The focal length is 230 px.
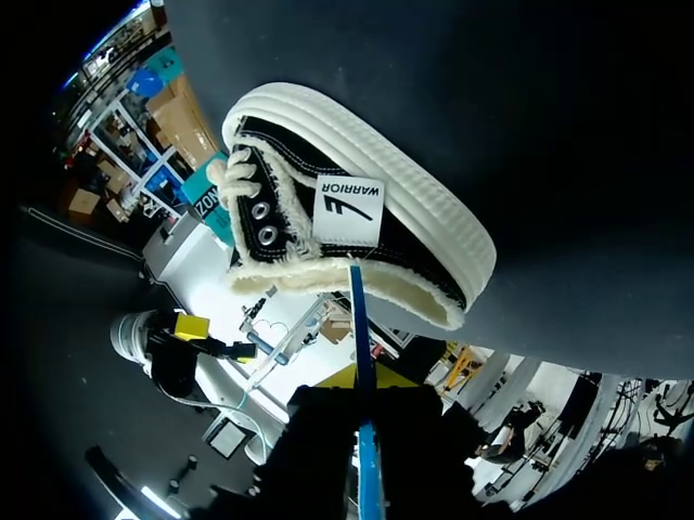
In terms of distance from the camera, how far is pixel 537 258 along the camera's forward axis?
9.8 centimetres

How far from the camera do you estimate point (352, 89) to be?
95mm

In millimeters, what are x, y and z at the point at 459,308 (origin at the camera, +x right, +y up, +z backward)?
(54, -18, -118)

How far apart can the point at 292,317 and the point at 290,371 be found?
0.856 metres

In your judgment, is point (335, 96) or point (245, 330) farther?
point (245, 330)

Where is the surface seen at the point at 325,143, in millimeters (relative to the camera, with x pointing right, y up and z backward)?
(-19, 73, -110)

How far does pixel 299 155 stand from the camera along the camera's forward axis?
11.4 cm

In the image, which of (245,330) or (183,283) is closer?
(245,330)

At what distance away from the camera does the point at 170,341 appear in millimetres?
203

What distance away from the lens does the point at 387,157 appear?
0.371 ft

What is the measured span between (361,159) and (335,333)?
184.8cm

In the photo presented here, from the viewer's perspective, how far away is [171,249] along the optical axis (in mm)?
2648

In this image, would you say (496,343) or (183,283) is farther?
(183,283)

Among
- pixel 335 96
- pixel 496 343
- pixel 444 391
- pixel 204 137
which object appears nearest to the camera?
pixel 335 96

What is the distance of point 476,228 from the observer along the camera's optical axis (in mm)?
114

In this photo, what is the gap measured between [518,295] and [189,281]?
3.973 metres

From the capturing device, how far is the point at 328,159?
11.1 cm

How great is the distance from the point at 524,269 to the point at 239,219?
0.167m

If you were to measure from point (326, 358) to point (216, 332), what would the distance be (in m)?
1.818

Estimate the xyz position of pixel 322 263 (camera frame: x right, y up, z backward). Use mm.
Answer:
(-18, 6, -108)

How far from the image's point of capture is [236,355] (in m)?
0.254

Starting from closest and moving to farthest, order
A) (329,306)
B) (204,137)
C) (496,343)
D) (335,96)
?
1. (335,96)
2. (496,343)
3. (204,137)
4. (329,306)

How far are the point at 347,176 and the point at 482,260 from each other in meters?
0.088
